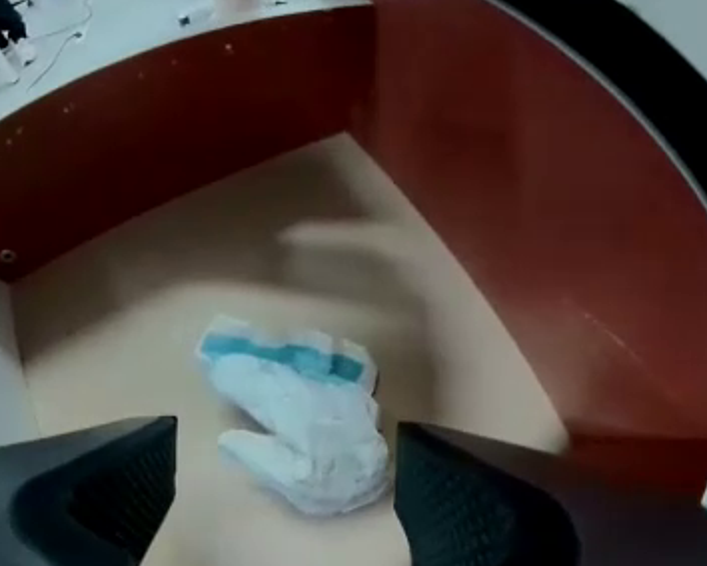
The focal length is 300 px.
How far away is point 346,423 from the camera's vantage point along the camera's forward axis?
0.107 m

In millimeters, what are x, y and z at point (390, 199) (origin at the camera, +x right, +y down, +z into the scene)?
(25, -53, 193)

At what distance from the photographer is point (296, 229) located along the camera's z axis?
17.3 centimetres

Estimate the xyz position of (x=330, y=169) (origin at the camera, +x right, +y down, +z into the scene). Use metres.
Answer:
(-0.014, -0.076, 0.193)

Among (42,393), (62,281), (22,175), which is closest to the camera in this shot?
(22,175)

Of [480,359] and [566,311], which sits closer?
[566,311]

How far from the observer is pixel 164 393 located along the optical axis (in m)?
0.127

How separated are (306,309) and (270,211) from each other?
0.065 meters

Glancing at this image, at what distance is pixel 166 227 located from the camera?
157 mm

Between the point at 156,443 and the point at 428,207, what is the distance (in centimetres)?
17.9

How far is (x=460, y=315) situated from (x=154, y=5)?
1925mm

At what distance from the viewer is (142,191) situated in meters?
0.143

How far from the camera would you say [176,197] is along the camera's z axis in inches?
6.45

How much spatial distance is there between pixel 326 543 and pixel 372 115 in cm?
23.9

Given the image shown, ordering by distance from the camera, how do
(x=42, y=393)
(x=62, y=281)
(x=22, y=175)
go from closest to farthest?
(x=22, y=175) → (x=42, y=393) → (x=62, y=281)

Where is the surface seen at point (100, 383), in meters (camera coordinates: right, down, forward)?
(-0.131, 0.055, 0.120)

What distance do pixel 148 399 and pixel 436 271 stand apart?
0.174 meters

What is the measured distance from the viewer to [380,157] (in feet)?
0.639

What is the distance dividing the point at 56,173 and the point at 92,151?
0.073ft

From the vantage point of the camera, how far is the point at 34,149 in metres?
0.081

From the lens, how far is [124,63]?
8.3 cm

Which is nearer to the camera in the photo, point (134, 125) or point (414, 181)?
point (134, 125)
